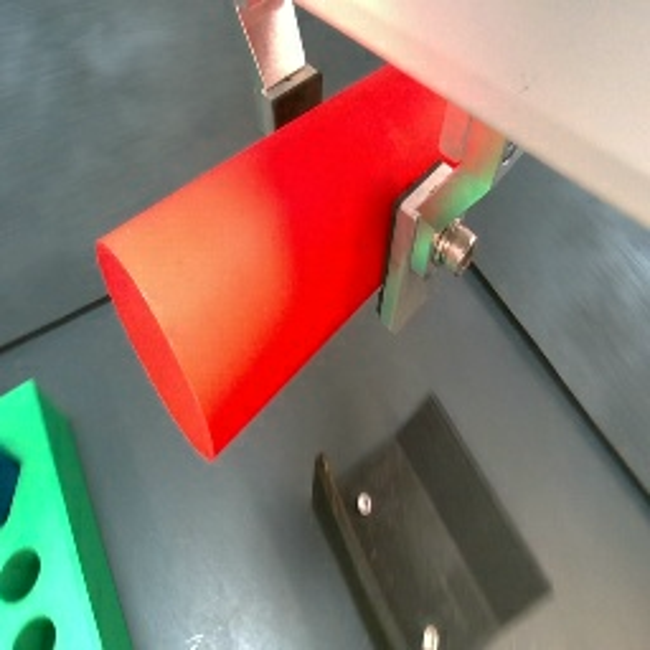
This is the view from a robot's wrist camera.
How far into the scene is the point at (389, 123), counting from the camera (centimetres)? about 12.8 centimetres
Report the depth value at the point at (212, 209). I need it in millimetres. about 99 millimetres
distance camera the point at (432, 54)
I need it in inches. about 2.7 inches
